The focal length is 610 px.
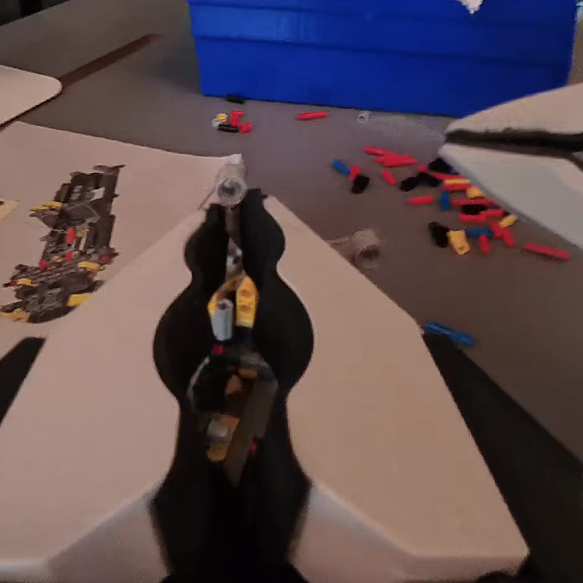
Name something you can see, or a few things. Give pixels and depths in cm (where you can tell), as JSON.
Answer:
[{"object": "blue pin", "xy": [449, 332]}, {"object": "blue bin", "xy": [379, 30], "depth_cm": 45.7}]

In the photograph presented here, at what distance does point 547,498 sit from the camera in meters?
0.07

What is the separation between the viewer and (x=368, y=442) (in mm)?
80

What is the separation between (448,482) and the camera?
76 mm

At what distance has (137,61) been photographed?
1.881ft

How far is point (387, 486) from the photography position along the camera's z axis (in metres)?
0.07

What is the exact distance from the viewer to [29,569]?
0.06 metres

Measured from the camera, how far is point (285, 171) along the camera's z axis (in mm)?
427

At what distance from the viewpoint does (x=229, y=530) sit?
0.22m
